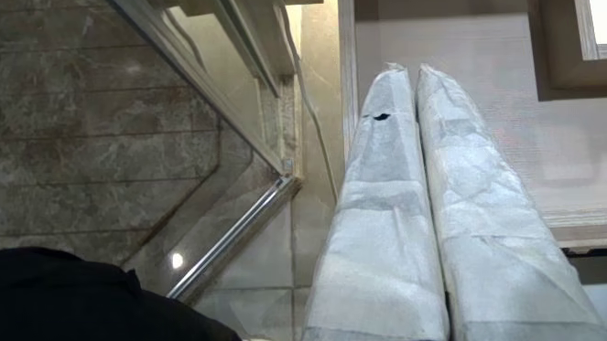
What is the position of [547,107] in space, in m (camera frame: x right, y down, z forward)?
(0.284, -0.074, 0.668)

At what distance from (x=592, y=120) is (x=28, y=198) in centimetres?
76.8

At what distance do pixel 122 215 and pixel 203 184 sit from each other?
12.0 centimetres

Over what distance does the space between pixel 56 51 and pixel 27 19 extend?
7.3 centimetres

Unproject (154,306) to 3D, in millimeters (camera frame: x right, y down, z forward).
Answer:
(-127, 114, 529)

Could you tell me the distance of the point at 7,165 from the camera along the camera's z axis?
0.90 m

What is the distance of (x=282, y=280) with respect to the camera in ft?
2.88

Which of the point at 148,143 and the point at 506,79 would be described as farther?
the point at 148,143

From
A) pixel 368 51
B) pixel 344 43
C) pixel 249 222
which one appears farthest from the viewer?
pixel 249 222

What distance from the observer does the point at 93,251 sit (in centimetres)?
86.8

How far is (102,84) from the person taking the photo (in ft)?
3.02

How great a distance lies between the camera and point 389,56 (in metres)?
0.69

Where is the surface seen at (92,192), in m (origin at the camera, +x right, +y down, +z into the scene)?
(-0.304, 0.029, 0.886)

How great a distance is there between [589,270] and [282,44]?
46.6cm

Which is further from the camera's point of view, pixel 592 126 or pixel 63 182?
pixel 63 182

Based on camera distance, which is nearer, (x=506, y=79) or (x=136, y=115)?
(x=506, y=79)

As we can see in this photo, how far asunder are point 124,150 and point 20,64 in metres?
0.22

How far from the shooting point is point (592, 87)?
2.194 feet

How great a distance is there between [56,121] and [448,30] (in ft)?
1.94

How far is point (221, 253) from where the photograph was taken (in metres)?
0.85

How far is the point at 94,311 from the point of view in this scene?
438 mm

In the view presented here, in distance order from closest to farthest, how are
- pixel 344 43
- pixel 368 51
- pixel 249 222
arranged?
pixel 344 43, pixel 368 51, pixel 249 222

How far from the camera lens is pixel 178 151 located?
2.951ft
